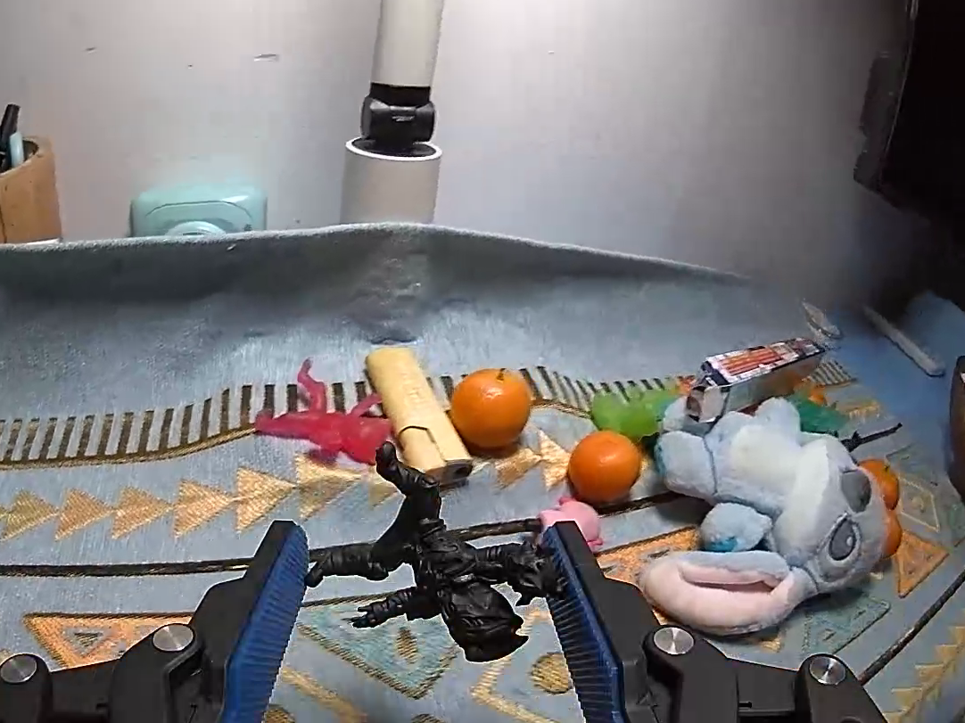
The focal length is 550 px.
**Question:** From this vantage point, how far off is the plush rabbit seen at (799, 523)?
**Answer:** About 18.9 cm

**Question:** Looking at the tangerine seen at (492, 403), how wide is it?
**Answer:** About 3.3 cm

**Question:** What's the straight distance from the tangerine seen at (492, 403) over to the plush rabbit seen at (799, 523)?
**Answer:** About 14.6 cm

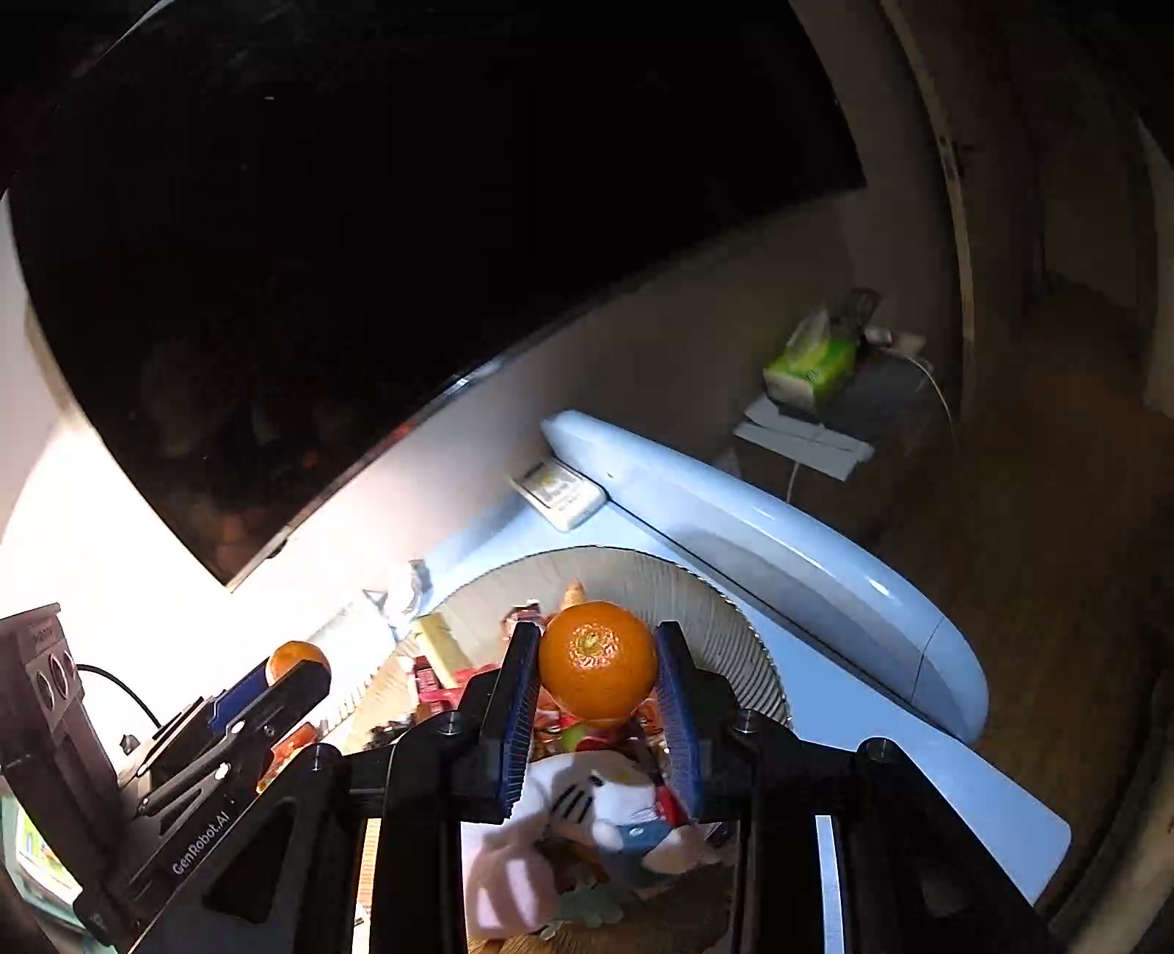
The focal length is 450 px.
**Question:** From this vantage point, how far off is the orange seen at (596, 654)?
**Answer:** About 10.6 cm

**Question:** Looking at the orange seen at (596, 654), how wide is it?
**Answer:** About 3.1 cm

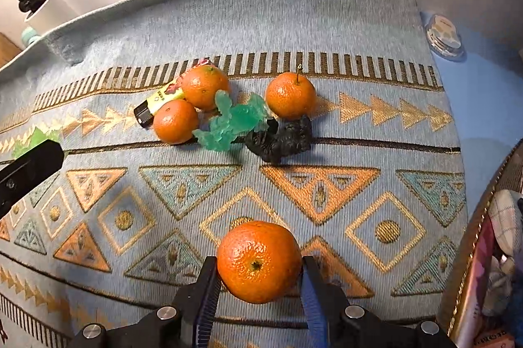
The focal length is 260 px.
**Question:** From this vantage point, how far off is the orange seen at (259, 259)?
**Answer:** About 10.4 cm

